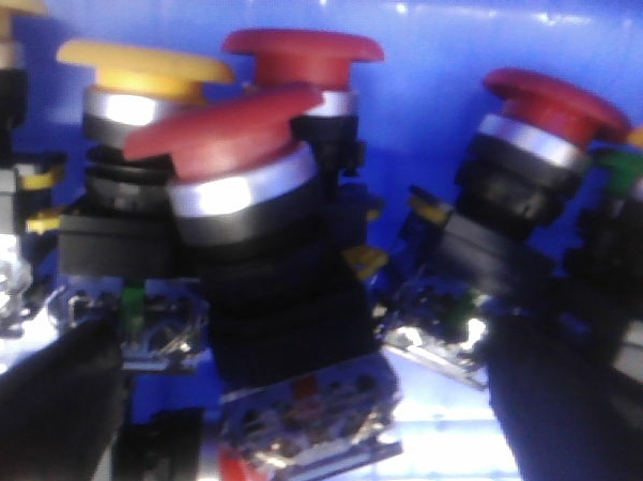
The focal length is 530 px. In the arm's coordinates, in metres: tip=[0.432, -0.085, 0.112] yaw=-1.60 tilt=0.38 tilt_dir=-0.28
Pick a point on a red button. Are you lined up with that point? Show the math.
Red button: at (239, 161)
Going straight down, the gripper lands at: (299, 384)
Gap right in the image ≈ -0.015 m
Gap up in the image ≈ 0.045 m
Image right, in the arm's axes = (cos(yaw), sin(yaw)) = (cos(-1.60), sin(-1.60)) = (-0.029, -1.000)
Image up, in the arm's axes = (-sin(yaw), cos(yaw)) = (1.000, -0.029)
Move = gap right * image right + gap up * image up = -0.015 * (-0.029, -1.000) + 0.045 * (1.000, -0.029) = (0.045, 0.014) m
New position = tip + move = (0.432, -0.085) + (0.045, 0.014) = (0.477, -0.071) m
Length of the move = sqrt(0.045^2 + 0.014^2) = 0.047 m
Lined up (within 0.02 m)? 0.047 >= 0.02, so no
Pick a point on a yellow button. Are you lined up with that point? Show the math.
Yellow button: at (142, 67)
Going straight down, the gripper lands at: (299, 384)
Gap right in the image ≈ -0.036 m
Gap up in the image ≈ 0.067 m
Image right, in the arm's axes = (cos(yaw), sin(yaw)) = (cos(-1.60), sin(-1.60)) = (-0.029, -1.000)
Image up, in the arm's axes = (-sin(yaw), cos(yaw)) = (1.000, -0.029)
Move = gap right * image right + gap up * image up = -0.036 * (-0.029, -1.000) + 0.067 * (1.000, -0.029) = (0.068, 0.034) m
New position = tip + move = (0.432, -0.085) + (0.068, 0.034) = (0.500, -0.051) m
Length of the move = sqrt(0.068^2 + 0.034^2) = 0.076 m
Lined up (within 0.02 m)? 0.076 >= 0.02, so no
